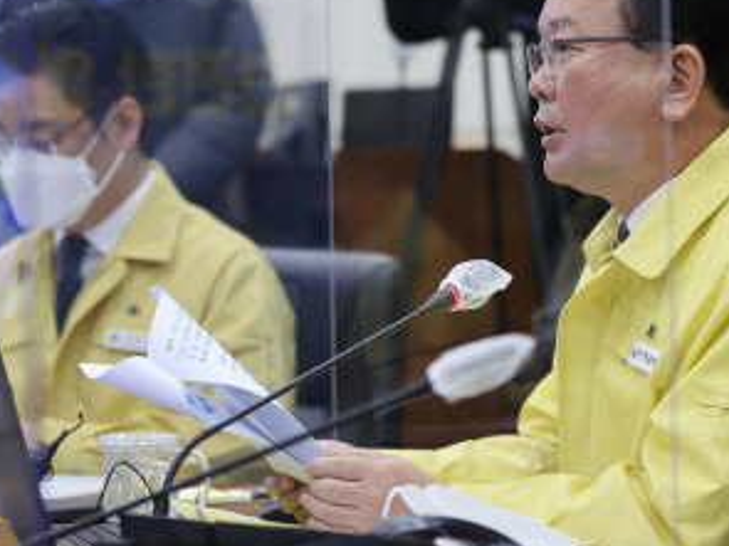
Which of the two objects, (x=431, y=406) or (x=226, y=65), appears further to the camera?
(x=226, y=65)

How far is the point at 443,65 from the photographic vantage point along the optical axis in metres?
3.00

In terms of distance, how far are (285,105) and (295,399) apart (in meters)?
0.79

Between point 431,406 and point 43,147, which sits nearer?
point 431,406

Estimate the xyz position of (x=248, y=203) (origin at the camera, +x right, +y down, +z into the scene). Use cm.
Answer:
(-17, -10, 291)

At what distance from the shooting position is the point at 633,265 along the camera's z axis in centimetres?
194

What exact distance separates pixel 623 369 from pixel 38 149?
1102mm

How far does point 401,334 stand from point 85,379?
0.39 meters

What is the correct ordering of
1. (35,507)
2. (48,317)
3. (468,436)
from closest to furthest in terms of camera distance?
(35,507), (468,436), (48,317)

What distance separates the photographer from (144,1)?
2.97m

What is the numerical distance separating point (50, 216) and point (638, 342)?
1.02 metres

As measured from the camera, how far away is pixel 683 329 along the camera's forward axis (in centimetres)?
189

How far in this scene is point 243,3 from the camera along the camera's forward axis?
3.00 m

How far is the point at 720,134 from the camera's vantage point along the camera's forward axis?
6.62 ft

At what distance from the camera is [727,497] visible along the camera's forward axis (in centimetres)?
179

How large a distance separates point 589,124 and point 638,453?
0.35 meters

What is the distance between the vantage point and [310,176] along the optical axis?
2.95 meters

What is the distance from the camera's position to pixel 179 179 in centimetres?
283

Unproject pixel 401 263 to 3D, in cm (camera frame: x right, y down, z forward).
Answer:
(5, -1, 261)

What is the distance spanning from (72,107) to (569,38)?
97 centimetres

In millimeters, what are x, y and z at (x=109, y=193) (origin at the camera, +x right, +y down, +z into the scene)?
(-356, -111, 2713)

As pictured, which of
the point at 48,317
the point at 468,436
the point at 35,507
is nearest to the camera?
the point at 35,507

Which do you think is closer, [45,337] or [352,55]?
[45,337]
